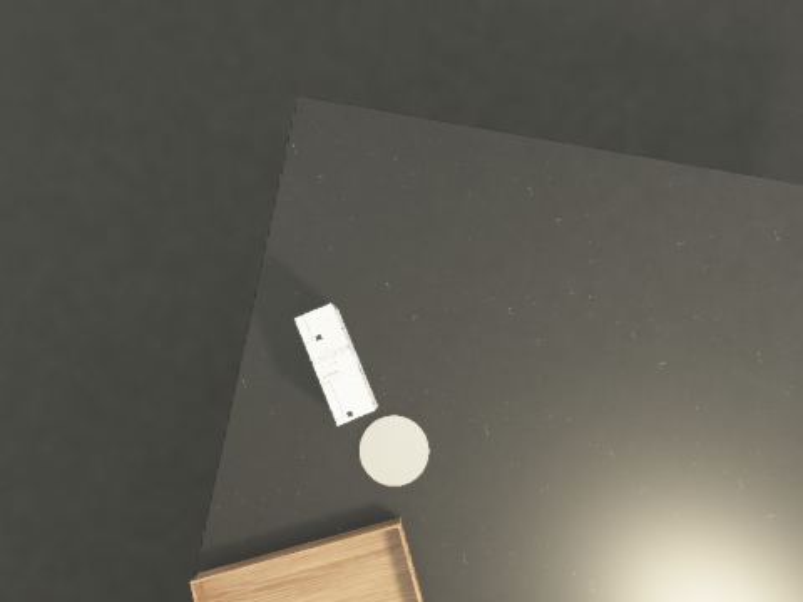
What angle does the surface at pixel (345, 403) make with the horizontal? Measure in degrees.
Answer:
0 degrees
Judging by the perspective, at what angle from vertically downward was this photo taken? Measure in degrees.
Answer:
6 degrees
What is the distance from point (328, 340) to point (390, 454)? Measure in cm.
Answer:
19 cm
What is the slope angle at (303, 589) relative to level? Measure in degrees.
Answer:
0 degrees
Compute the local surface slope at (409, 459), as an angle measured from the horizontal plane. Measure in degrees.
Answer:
0 degrees
